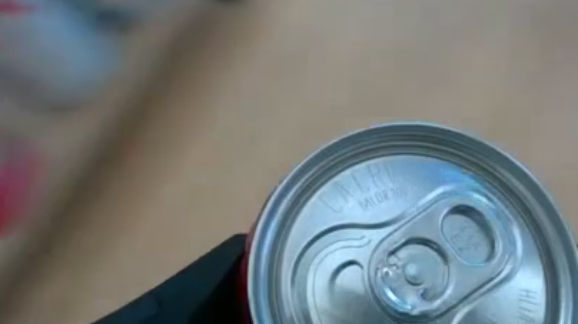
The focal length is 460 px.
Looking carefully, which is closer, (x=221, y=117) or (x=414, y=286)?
(x=414, y=286)

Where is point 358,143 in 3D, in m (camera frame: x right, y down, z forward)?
(0.013, -0.004, 0.088)

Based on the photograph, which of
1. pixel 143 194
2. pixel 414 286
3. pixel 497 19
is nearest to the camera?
pixel 414 286

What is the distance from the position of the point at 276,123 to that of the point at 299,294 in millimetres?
239

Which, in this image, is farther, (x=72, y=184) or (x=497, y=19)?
(x=72, y=184)

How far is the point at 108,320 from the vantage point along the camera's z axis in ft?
0.222

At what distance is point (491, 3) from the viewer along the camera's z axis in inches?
11.71

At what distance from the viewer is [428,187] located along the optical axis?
83 millimetres

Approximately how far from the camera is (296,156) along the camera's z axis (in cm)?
30.1

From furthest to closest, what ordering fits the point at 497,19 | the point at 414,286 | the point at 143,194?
the point at 143,194 → the point at 497,19 → the point at 414,286

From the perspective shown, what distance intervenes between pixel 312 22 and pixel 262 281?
0.278m

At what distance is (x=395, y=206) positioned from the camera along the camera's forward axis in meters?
0.082

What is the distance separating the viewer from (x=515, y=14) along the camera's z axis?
291 mm

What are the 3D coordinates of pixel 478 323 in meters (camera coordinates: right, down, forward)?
(0.031, 0.026, 0.072)

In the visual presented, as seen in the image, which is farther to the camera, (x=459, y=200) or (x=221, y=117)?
(x=221, y=117)

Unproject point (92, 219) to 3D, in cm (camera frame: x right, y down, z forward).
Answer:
(-13.3, 3.9, 32.7)

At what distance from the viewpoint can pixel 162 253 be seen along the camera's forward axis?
1.001 ft

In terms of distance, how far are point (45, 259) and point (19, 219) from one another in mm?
42

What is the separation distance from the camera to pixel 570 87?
0.267 metres

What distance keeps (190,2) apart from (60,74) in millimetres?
119

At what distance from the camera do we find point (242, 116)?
32.0cm

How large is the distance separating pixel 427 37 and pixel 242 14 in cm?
13.5

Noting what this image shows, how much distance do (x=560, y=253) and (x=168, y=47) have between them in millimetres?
328
